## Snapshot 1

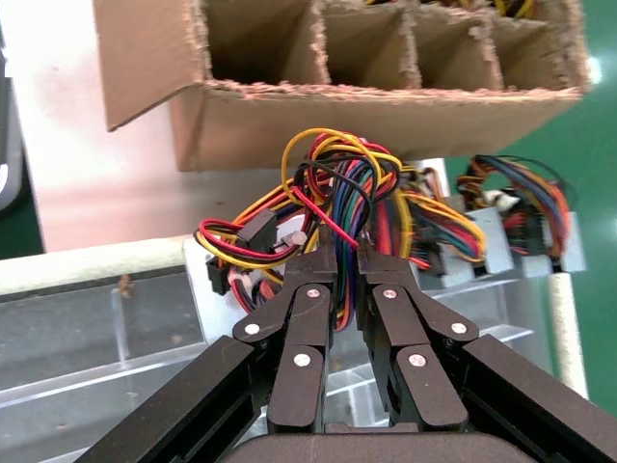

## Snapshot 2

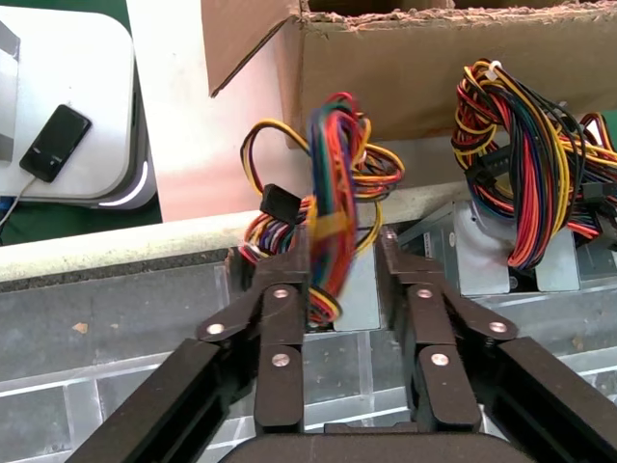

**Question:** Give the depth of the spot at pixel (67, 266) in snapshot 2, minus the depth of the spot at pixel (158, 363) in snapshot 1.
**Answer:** -8.8 centimeters

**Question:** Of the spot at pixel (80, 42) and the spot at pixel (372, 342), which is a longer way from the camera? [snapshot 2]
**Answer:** The spot at pixel (80, 42)

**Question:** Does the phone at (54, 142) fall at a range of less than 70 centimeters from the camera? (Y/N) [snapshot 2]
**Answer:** N

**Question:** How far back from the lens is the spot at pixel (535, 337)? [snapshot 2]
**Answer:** Approx. 43.6 centimeters

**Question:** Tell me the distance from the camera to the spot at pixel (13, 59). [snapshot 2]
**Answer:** Approx. 90.3 centimeters

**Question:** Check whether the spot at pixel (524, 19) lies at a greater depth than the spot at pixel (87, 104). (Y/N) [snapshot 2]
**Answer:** N

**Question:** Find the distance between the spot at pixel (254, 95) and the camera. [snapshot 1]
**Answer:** Approx. 31.3 centimeters

